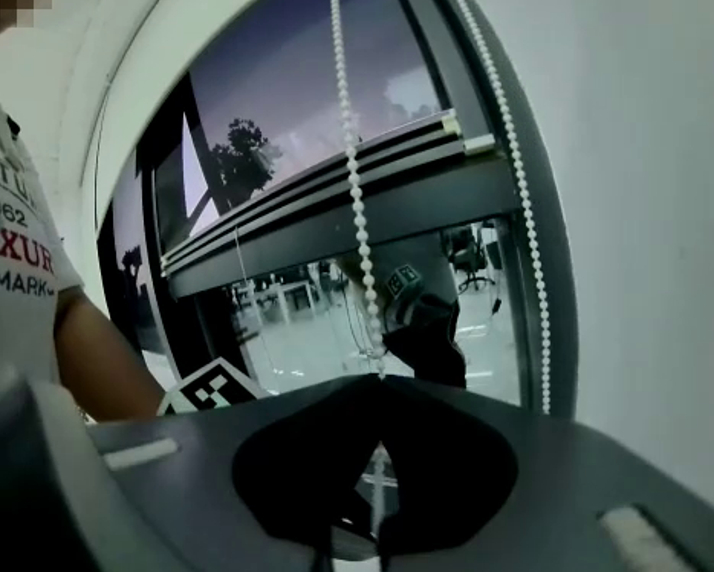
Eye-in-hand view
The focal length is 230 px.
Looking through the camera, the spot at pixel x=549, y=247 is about 0.172 m away.
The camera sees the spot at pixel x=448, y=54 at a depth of 0.180 m.
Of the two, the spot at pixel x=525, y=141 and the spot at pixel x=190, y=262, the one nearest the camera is the spot at pixel x=525, y=141.
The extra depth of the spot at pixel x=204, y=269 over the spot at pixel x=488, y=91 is 0.310 m.
